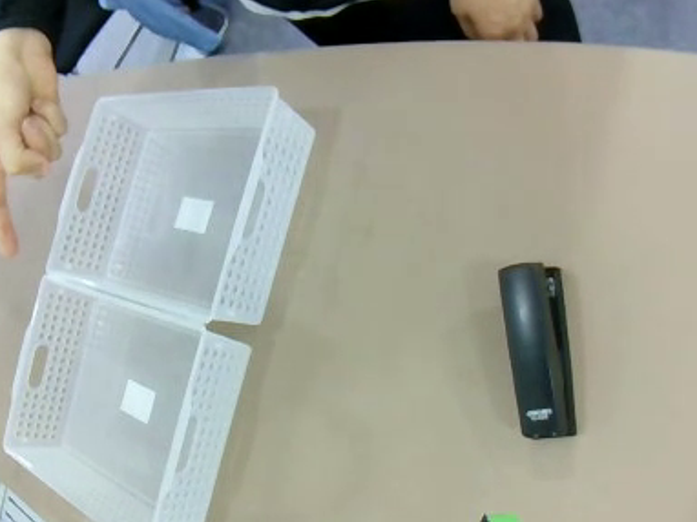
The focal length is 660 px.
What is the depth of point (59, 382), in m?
0.77
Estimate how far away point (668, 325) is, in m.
0.39
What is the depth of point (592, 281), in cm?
43.1
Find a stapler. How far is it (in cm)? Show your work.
Position in the image: (537, 373)
Edges: (528, 264), (547, 436)
Size in the image = sqrt((547 - 528)^2 + (436 - 264)^2) = 173 px
Real size: about 11.3 cm
Distance from the camera = focal length * real size / size in the image = 660 * 11.3 / 173 = 43.1 cm
